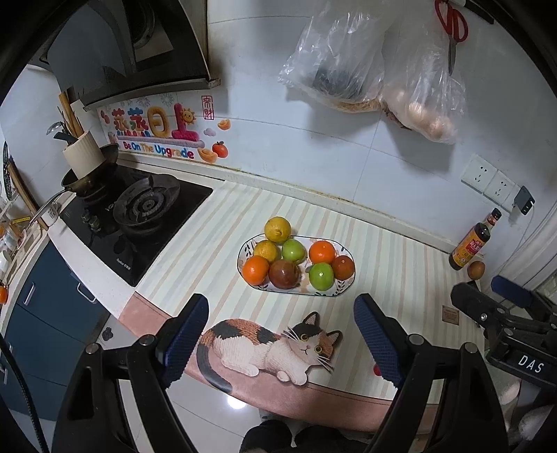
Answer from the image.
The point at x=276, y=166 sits 0.62 m from the camera.
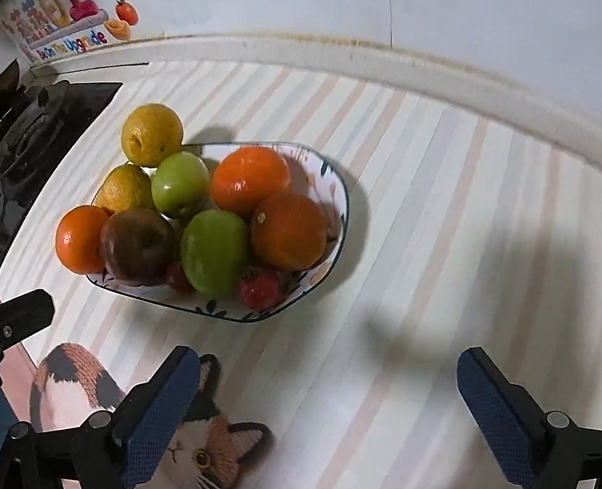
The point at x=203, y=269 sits 0.22 m from the camera.
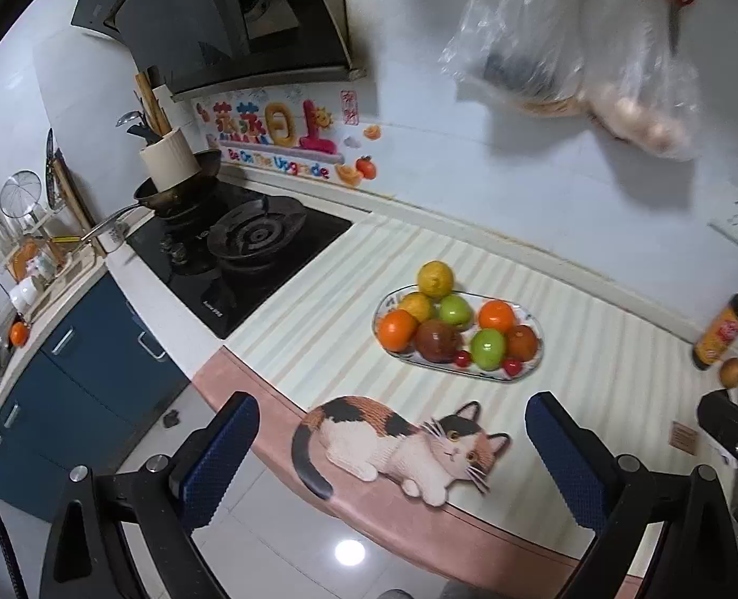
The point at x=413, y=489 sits 0.37 m from the camera.
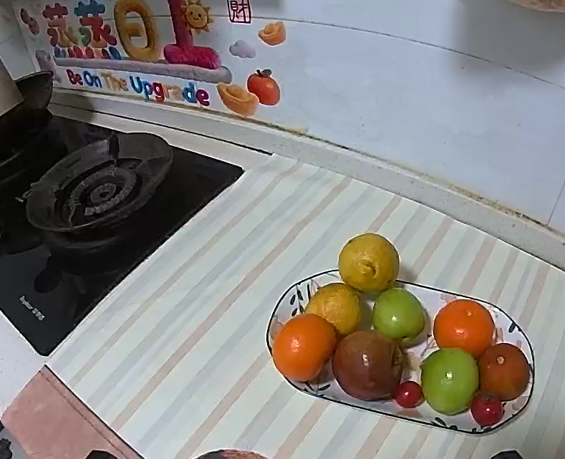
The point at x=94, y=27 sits 0.80 m from the camera.
